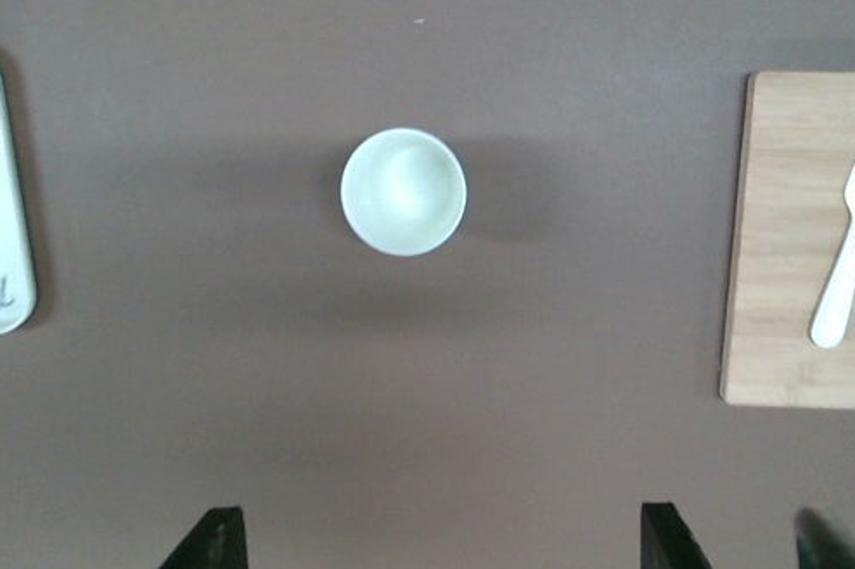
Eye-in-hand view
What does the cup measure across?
Approx. 77 mm
